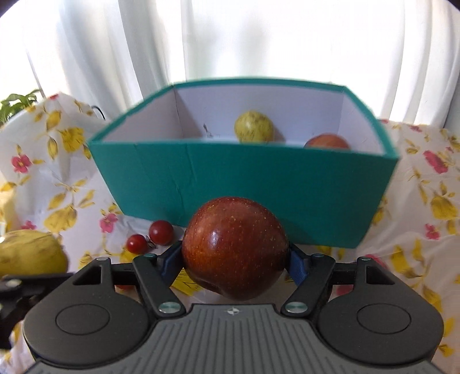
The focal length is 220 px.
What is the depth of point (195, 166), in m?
0.165
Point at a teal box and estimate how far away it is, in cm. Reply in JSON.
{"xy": [244, 175], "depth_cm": 16.0}
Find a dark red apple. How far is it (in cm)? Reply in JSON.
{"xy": [235, 248], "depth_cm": 9.3}
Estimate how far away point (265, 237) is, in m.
0.097
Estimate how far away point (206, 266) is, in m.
0.095
